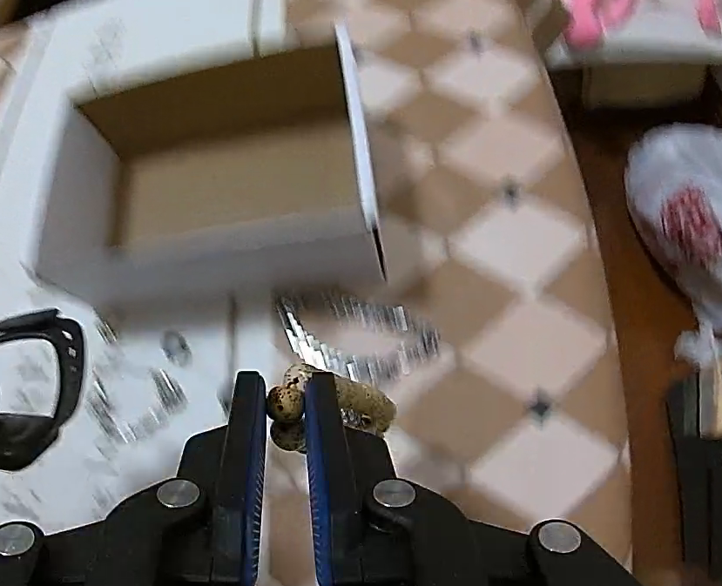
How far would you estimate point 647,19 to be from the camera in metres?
0.635

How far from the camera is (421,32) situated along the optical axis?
34.8 centimetres

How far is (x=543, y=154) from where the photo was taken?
30.3 centimetres

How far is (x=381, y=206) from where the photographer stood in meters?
0.305

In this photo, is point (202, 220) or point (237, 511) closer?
point (237, 511)

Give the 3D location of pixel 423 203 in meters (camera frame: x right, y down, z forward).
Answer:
(0.036, -0.050, 0.303)

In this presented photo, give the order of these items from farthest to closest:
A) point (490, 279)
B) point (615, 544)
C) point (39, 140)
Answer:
point (39, 140) → point (490, 279) → point (615, 544)

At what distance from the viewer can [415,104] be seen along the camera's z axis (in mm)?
327

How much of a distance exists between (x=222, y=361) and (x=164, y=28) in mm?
292

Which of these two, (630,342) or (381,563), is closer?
(381,563)

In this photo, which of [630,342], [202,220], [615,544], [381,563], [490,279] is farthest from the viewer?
[630,342]

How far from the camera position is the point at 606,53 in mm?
628

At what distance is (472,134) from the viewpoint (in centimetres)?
31.4

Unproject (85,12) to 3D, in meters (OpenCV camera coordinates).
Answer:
(-0.259, -0.270, 0.417)

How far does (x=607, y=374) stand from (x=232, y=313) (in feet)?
0.675

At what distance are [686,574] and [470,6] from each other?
736 mm

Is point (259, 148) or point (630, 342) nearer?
point (259, 148)

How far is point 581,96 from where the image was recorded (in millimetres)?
745

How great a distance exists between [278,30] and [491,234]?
0.737ft

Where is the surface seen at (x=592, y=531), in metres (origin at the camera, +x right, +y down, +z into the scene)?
(0.118, 0.119, 0.232)

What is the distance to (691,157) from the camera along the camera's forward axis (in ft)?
2.088

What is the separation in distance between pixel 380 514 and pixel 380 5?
1.240 ft

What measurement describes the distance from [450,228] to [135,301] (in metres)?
0.185
